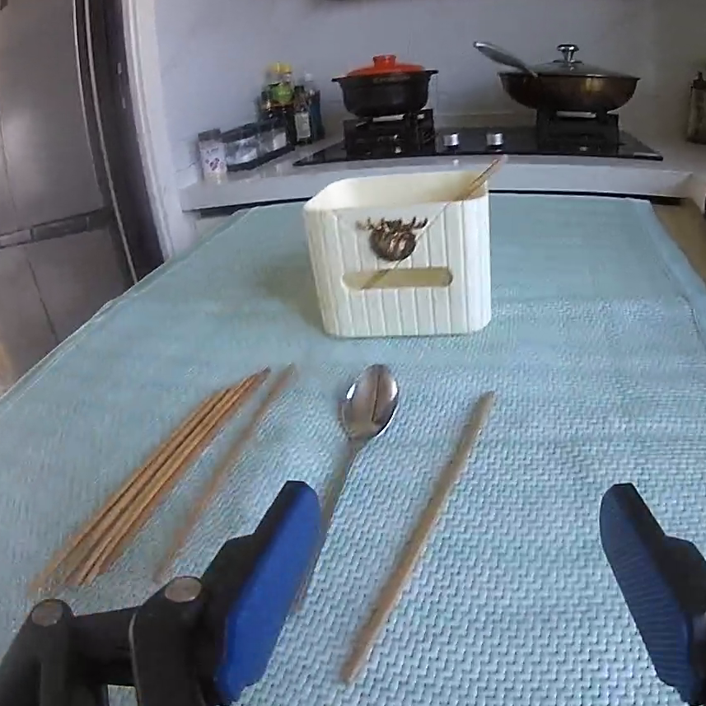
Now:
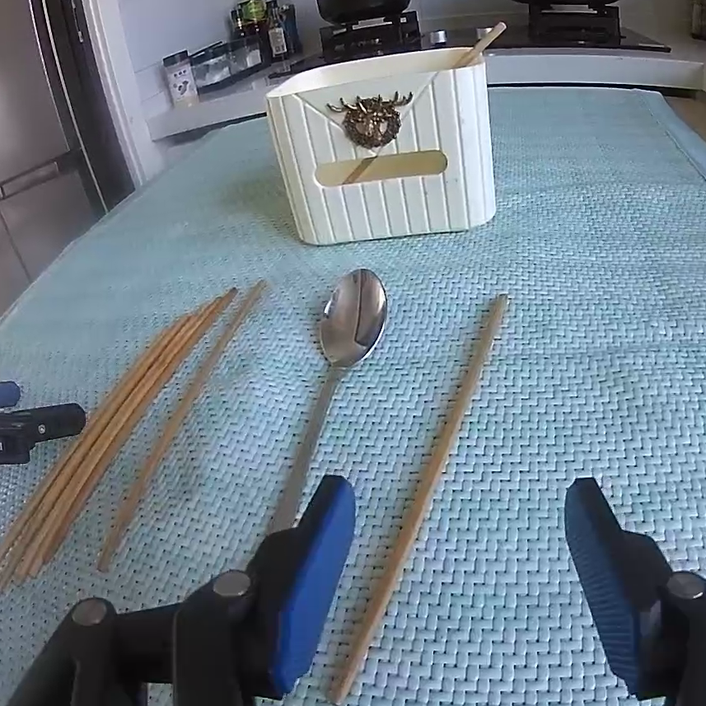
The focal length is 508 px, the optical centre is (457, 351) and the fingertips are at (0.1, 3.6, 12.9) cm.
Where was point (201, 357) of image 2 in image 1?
[240, 424]
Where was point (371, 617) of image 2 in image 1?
[376, 623]
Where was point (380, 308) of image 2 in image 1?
[392, 397]
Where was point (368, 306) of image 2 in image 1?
[383, 395]
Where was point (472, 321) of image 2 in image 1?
[465, 412]
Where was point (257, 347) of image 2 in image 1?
[289, 420]
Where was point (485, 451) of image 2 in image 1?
[469, 511]
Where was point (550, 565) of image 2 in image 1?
[519, 601]
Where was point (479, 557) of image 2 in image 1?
[459, 585]
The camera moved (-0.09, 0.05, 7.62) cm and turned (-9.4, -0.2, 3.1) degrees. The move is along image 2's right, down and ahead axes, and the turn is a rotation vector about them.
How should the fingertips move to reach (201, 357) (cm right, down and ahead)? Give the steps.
Match in image 1: (240, 424)
Lens distortion: too large to triangulate
Depth ≈ 29.5 cm
Right of the camera ≈ -16.4 cm
Down from the camera ≈ 0.3 cm
From the fingertips = (right, down, depth) − fingertips = (-16.4, 0.3, 29.5) − (0.1, 3.6, 12.9) = (-16.5, -3.3, 16.6) cm
If I closed now, would that point be between the fingertips? no
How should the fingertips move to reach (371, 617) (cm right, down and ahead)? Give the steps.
Match in image 1: (376, 623)
Lens distortion: too large to triangulate
Depth ≈ 16.5 cm
Right of the camera ≈ -3.1 cm
Down from the camera ≈ 9.7 cm
From the fingertips = (right, down, depth) − fingertips = (-3.1, 9.7, 16.5) − (0.1, 3.6, 12.9) = (-3.2, 6.1, 3.6) cm
If I closed now, would that point be between the fingertips? no
